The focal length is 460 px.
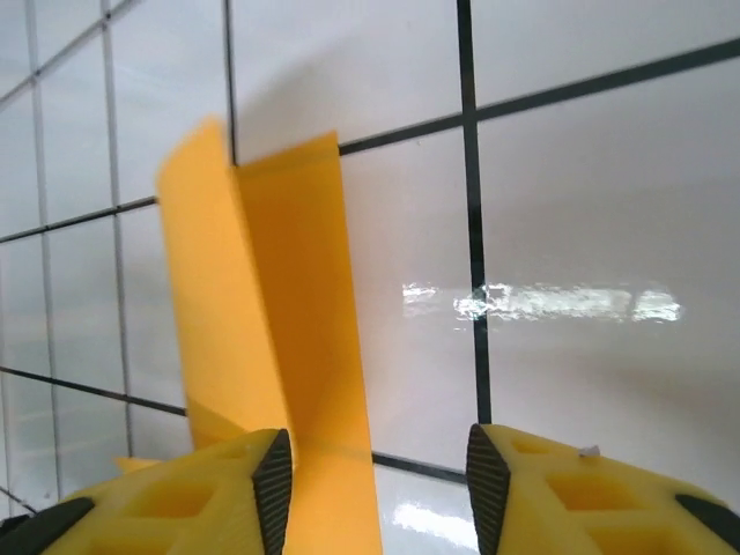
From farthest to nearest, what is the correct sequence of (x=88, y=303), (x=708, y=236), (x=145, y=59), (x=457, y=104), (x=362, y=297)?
(x=88, y=303), (x=145, y=59), (x=362, y=297), (x=457, y=104), (x=708, y=236)

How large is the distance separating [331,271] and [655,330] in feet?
0.308

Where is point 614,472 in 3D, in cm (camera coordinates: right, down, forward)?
(3.8, 2.9, 6.9)

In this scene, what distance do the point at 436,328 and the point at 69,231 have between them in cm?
25.0

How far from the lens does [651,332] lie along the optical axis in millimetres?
100

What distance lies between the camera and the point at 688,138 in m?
0.095

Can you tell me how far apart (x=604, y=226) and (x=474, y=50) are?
0.189 feet

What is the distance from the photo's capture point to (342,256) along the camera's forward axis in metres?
0.150

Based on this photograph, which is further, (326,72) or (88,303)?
(88,303)

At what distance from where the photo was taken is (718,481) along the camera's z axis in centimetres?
9.5

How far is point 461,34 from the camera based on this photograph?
0.403 feet

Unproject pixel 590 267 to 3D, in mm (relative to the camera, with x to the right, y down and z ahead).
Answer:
(52, -3, 107)

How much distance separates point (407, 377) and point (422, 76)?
8.8 cm

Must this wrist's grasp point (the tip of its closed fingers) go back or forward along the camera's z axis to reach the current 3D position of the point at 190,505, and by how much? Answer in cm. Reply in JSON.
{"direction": "back", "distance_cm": 2.6}

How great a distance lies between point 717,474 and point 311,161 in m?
0.138

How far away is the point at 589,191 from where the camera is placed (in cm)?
10.6

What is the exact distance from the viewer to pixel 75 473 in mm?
284

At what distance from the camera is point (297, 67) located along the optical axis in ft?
0.521

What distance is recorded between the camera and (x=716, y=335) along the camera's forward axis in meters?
0.094

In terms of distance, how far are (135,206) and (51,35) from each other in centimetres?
14.6

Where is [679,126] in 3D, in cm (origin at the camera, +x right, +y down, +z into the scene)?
(6.6, -3.3, 9.6)

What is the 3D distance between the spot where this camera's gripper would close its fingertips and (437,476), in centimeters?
5.0

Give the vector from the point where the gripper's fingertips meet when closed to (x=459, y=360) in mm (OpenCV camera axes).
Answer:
(23, -13, 35)

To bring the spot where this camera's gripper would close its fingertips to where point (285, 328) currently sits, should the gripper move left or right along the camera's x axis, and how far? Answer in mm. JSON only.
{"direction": "left", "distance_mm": 33}

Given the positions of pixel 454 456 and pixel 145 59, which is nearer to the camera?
pixel 454 456

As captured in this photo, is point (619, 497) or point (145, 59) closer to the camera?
point (619, 497)

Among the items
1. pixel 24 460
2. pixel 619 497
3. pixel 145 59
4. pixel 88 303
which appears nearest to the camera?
pixel 619 497
